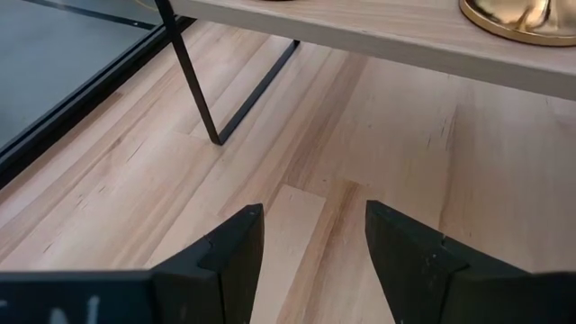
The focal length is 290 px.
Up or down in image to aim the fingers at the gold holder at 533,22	Up
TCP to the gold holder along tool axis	0.049 metres
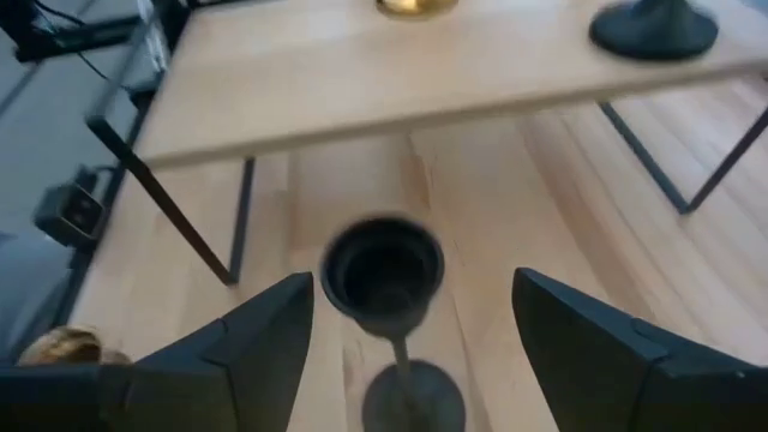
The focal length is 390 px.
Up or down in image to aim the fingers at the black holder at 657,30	Up
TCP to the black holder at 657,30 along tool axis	0.155 metres
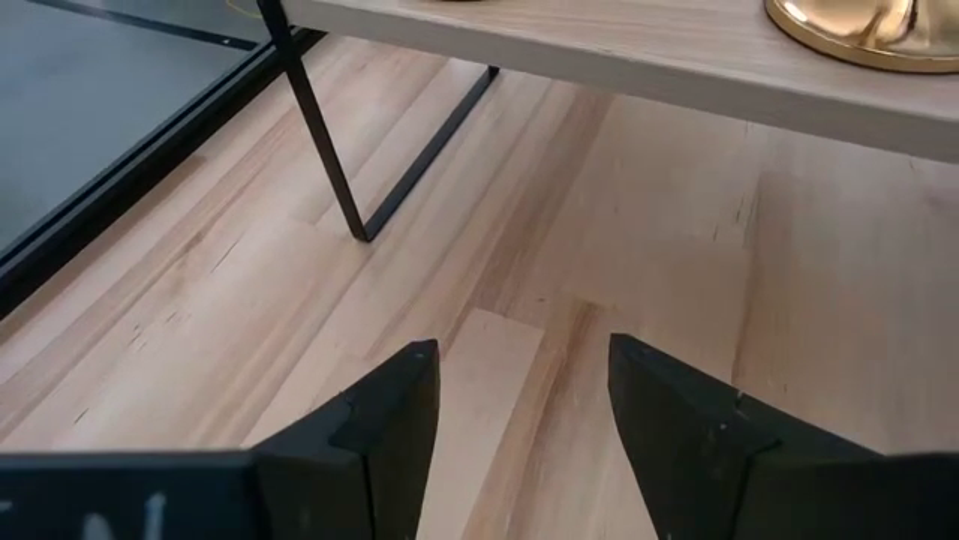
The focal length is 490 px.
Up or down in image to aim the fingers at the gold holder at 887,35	Up
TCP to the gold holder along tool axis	0.048 metres
